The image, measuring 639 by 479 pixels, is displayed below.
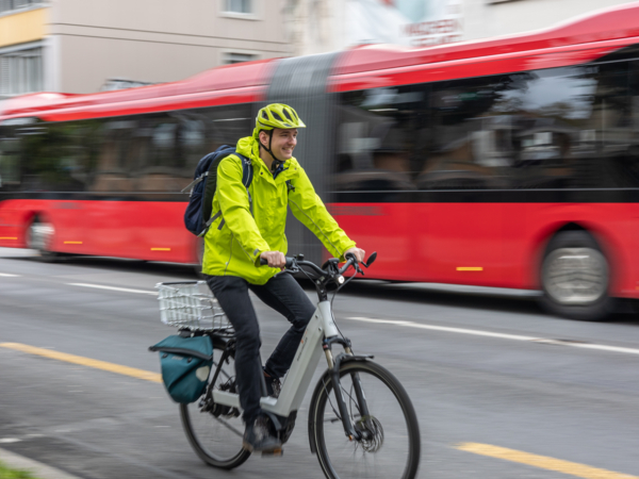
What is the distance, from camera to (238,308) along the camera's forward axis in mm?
4155

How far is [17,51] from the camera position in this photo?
36.2 meters

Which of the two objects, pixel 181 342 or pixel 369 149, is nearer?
pixel 181 342

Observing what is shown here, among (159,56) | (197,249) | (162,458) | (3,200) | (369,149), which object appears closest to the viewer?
(162,458)

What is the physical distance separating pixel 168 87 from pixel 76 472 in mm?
10821

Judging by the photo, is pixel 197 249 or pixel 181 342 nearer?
pixel 181 342

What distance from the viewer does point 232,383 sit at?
4428 mm

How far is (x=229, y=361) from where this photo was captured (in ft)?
14.5

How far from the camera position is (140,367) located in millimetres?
6982

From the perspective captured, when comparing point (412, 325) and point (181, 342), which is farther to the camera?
point (412, 325)

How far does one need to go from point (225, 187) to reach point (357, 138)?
7793 millimetres

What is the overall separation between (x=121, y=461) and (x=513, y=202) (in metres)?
6.38

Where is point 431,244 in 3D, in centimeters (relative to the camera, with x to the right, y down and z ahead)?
(131, 6, 1083)

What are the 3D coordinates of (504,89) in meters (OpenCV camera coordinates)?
(1.99, -1.61, 10.00)

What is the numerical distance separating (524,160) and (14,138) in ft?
38.8

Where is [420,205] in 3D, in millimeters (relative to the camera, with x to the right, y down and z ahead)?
(1186, -395, 10951)

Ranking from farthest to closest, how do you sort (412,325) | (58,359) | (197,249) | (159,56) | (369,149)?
(159,56), (197,249), (369,149), (412,325), (58,359)

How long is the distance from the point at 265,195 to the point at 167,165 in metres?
10.5

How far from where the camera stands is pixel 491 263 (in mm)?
10220

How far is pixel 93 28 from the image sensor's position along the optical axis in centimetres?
3493

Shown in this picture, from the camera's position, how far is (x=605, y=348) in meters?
7.68

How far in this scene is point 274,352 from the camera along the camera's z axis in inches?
172

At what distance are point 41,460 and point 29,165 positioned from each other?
14.1 meters
